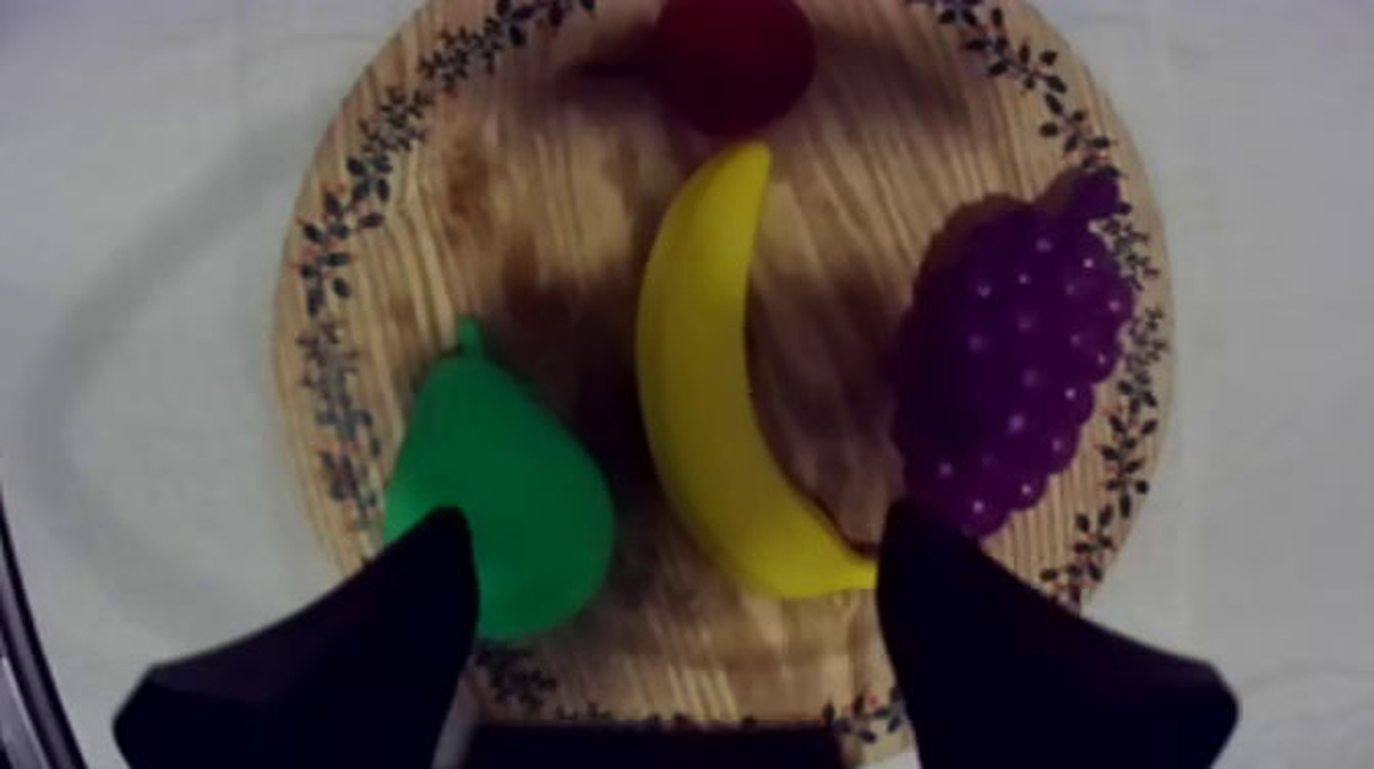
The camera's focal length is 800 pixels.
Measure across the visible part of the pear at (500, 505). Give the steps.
Actual size ≈ 7.2 cm
Opposite edges: (409, 410), (588, 596)
Size in pixels = √((588 − 409)² + (596 − 410)²) = 258 px
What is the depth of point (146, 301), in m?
0.223
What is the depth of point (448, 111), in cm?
22.2
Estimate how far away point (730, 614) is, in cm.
25.7
